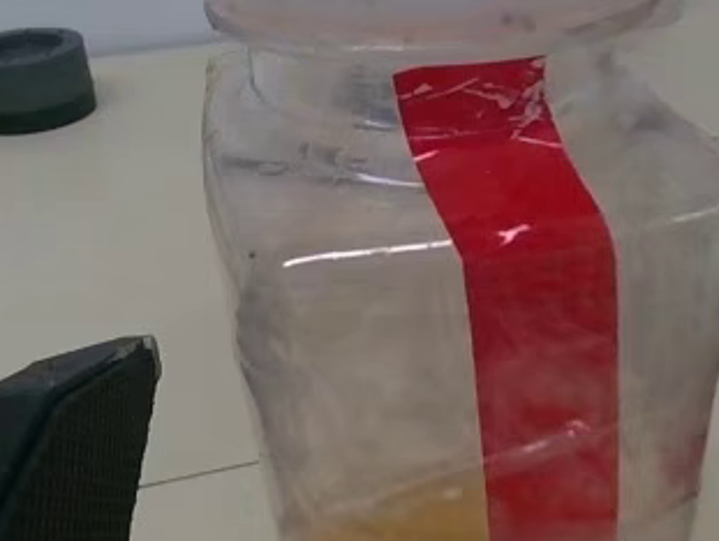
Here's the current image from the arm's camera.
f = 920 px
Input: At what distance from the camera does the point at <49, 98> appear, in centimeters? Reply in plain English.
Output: The camera sees the point at <49, 98> at a depth of 43 cm.
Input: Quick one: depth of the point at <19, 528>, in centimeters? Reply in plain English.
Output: From the viewpoint of this photo, the point at <19, 528> is 7 cm away.
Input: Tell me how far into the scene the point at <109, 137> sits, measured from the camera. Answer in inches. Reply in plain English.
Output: In this image, the depth of the point at <109, 137> is roughly 17 in.
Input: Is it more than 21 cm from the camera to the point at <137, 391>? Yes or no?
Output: no
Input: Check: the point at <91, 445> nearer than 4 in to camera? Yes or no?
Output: yes
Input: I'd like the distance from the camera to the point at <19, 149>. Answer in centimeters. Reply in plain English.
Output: The depth of the point at <19, 149> is 42 cm.
